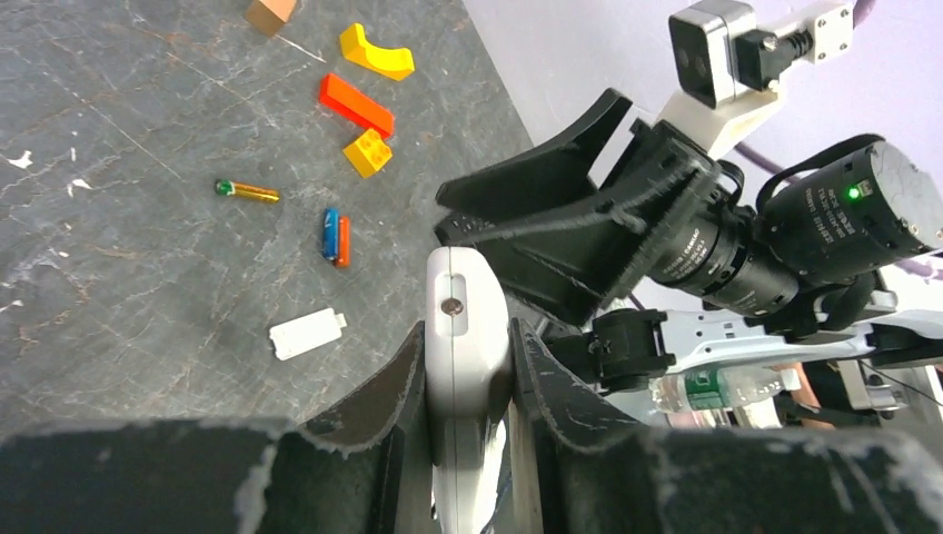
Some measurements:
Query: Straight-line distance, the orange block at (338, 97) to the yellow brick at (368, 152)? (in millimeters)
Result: 57 mm
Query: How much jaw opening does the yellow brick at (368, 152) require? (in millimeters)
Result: 35 mm
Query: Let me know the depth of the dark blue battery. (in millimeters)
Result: 386 mm
